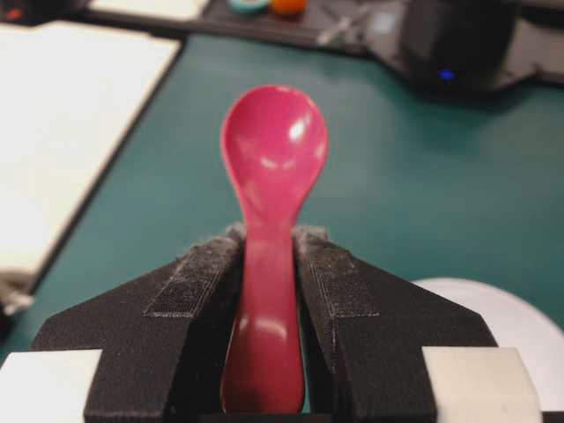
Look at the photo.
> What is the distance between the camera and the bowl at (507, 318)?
Approximately 392 millimeters.
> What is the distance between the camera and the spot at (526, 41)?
Approximately 676 millimeters.
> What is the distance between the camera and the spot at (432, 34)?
Approximately 614 millimeters.
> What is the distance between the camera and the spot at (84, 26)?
Approximately 726 millimeters.
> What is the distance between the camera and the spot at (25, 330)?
Approximately 435 millimeters.
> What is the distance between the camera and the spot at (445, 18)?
Approximately 592 millimeters.
